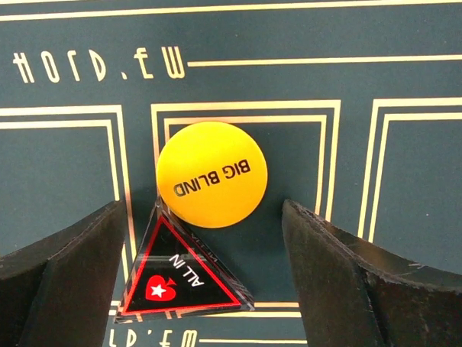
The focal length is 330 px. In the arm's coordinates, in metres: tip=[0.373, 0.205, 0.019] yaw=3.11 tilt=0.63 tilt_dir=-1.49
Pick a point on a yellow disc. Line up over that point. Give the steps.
Yellow disc: pixel (211, 163)
Going straight down, the gripper lands at: (201, 225)
Error right in the picture ≈ 0.005 m
Error up in the picture ≈ 0.029 m
Picture right, in the arm's axes = (cos(yaw), sin(yaw)) = (cos(3.11), sin(3.11)) = (-1.000, 0.032)
Picture up, in the arm's axes = (-sin(yaw), cos(yaw)) = (-0.032, -1.000)
Move = error right × picture right + error up × picture up = 0.005 × (-1.000, 0.032) + 0.029 × (-0.032, -1.000) = (-0.006, -0.029) m
Goal = tip + move = (0.373, 0.205) + (-0.006, -0.029) = (0.367, 0.176) m
Distance to move = √((-0.006)² + (-0.029)²) = 0.030 m
Lined up already (within 0.02 m)? 0.030 ≥ 0.02, so no
